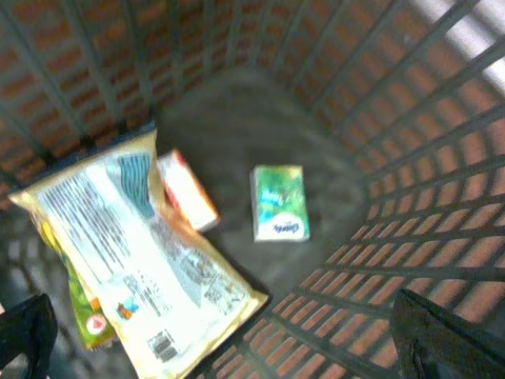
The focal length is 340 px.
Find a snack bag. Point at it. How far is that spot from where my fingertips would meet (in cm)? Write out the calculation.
Where the fingertips would meet: pixel (222, 311), depth ≈ 9.5 cm
Snack bag: pixel (177, 299), depth ≈ 27.2 cm
Forward = object depth − fingertip depth = 27.2 − 9.5 = 17.7 cm
Right of the fingertips ≈ -3.8 cm
Down from the fingertips ≈ 5.3 cm
Straight-line distance = √(forward² + right² + down²) = √(17.7² + (-3.8)² + 5.3²) = 18.9 cm
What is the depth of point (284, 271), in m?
0.348
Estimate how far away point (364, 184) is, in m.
0.367
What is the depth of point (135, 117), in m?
0.344
